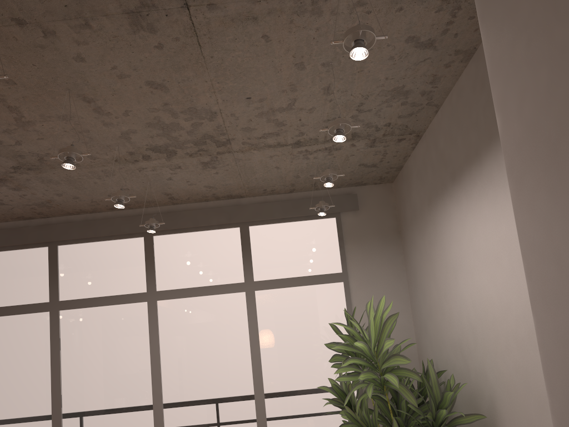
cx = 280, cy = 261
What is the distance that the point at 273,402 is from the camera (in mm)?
4887

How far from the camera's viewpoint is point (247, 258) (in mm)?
5125

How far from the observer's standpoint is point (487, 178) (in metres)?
2.89

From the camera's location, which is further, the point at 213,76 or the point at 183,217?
the point at 183,217

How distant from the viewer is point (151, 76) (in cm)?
280

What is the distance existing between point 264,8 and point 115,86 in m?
1.05

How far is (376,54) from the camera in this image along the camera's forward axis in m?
2.80

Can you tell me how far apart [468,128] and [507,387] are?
1.61 meters

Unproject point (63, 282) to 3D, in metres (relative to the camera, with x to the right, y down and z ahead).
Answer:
(-2.28, 0.22, 5.14)

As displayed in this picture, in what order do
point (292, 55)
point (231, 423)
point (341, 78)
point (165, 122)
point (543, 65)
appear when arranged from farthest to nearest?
point (231, 423) → point (165, 122) → point (341, 78) → point (292, 55) → point (543, 65)

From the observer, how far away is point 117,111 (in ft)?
10.3

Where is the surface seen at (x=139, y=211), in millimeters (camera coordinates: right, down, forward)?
(-1516, -531, 5248)

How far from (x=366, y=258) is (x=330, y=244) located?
1.32 ft

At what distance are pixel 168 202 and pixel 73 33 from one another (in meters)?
2.83

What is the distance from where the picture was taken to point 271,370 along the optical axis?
4.94m

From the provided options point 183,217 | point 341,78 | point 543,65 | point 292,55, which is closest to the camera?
point 543,65

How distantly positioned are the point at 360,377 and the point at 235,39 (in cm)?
214

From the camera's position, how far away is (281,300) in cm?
505

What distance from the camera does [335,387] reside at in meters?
4.01

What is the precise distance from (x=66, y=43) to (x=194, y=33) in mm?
630

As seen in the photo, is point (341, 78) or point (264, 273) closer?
point (341, 78)

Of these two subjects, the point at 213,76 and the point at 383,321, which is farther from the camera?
the point at 383,321

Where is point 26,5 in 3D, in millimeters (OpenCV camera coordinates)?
(-1116, -1122, 2153)
